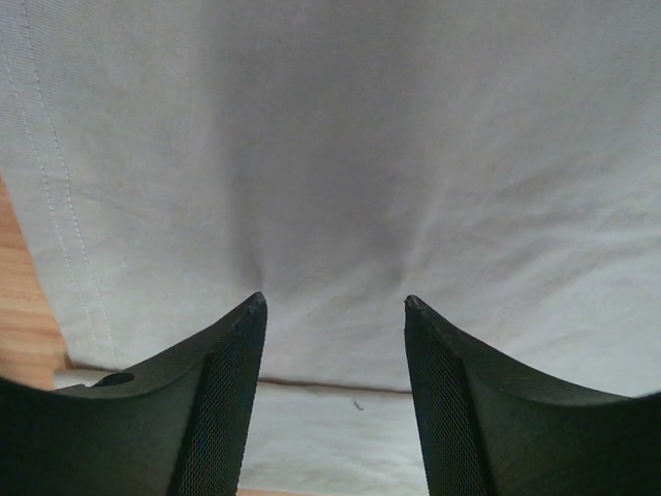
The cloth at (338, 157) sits 2 in from the gripper's fingertips.
